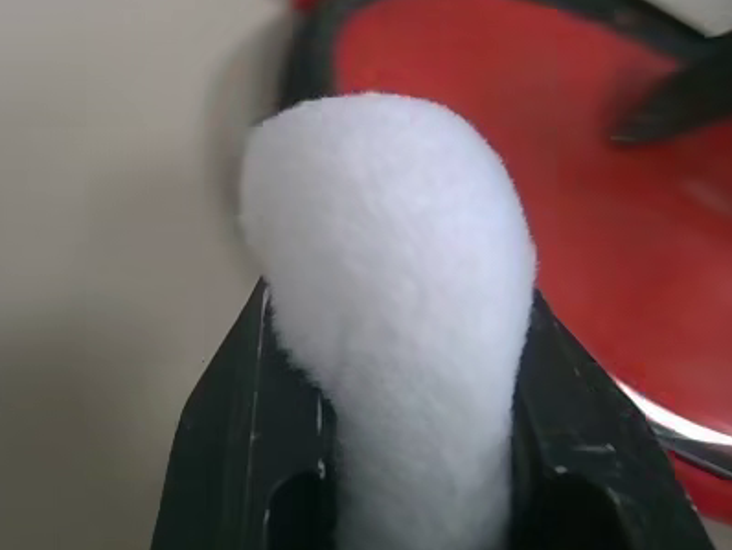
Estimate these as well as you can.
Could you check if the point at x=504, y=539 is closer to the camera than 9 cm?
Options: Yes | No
Yes
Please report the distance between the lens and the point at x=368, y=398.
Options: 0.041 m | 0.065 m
0.065 m
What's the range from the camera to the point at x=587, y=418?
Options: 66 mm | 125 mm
66 mm
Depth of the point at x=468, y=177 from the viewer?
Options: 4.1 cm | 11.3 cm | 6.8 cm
6.8 cm
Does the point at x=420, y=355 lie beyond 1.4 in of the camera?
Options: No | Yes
Yes
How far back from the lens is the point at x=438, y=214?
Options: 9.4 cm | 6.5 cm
6.5 cm
